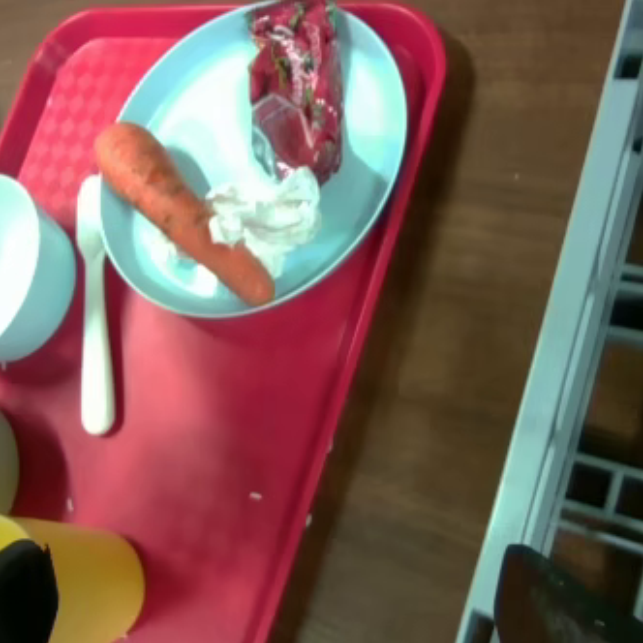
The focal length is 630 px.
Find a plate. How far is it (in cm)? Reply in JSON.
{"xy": [186, 103], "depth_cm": 38.6}
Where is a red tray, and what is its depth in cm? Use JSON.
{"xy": [194, 481], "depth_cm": 32.7}
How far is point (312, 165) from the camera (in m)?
0.306
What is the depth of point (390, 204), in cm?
30.8
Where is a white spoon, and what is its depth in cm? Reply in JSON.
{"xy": [95, 347], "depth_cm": 36.2}
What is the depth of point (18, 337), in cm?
36.3
